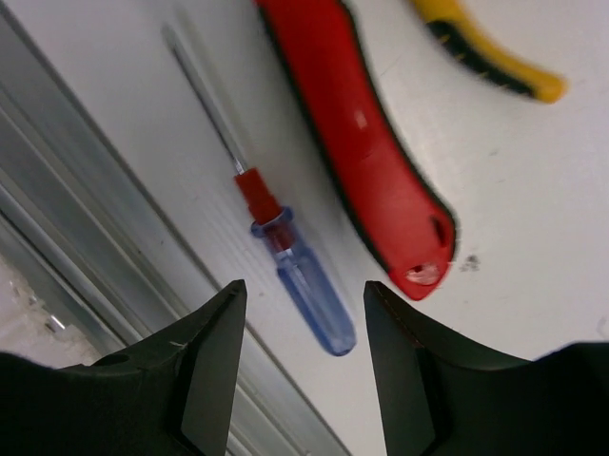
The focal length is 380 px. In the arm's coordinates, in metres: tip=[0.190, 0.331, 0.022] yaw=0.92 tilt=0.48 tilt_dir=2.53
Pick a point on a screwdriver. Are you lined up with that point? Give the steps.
Screwdriver: pixel (303, 277)
Going straight down, the gripper lands at: (305, 265)
Offset right in the picture: about -0.001 m
Offset up in the picture: about -0.006 m
Picture right, in the arm's axes = (cos(yaw), sin(yaw)) = (cos(0.92), sin(0.92)) = (0.606, 0.796)
Picture up, in the arm's axes = (-sin(yaw), cos(yaw)) = (-0.796, 0.606)
Move = offset right * picture right + offset up * picture up = -0.001 * (0.606, 0.796) + (-0.006) * (-0.796, 0.606) = (0.004, -0.004) m
Goal = tip + move = (0.190, 0.331) + (0.004, -0.004) = (0.194, 0.327) m
Distance to move = sqrt(0.004^2 + (-0.004)^2) = 0.006 m
Lined up (within 0.02 m)? 0.006 < 0.02, so yes
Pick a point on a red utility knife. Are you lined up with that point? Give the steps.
Red utility knife: pixel (404, 225)
Going straight down, the gripper lands at: (305, 265)
Offset right in the picture: about 0.041 m
Offset up in the picture: about 0.022 m
Picture right, in the arm's axes = (cos(yaw), sin(yaw)) = (cos(0.92), sin(0.92)) = (0.606, 0.796)
Picture up, in the arm's axes = (-sin(yaw), cos(yaw)) = (-0.796, 0.606)
Move = offset right * picture right + offset up * picture up = 0.041 * (0.606, 0.796) + 0.022 * (-0.796, 0.606) = (0.007, 0.046) m
Goal = tip + move = (0.190, 0.331) + (0.007, 0.046) = (0.197, 0.377) m
Distance to move = sqrt(0.007^2 + 0.046^2) = 0.047 m
Lined up (within 0.02 m)? 0.047 >= 0.02, so no
